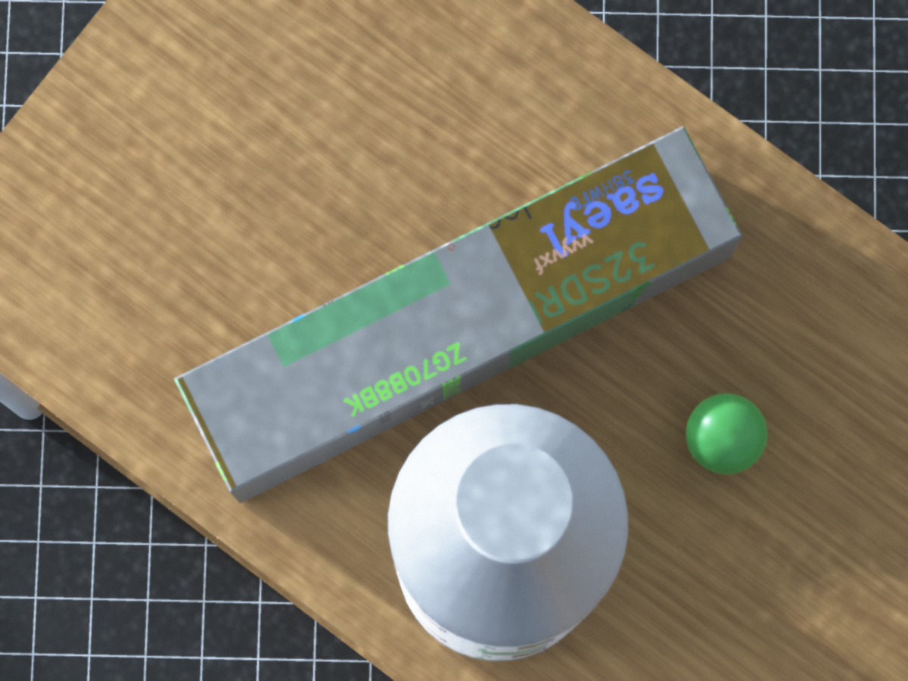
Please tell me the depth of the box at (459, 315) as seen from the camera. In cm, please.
About 83.6 cm

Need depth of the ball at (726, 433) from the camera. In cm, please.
About 84.3 cm

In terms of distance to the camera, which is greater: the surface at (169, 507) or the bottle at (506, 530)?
The surface at (169, 507)

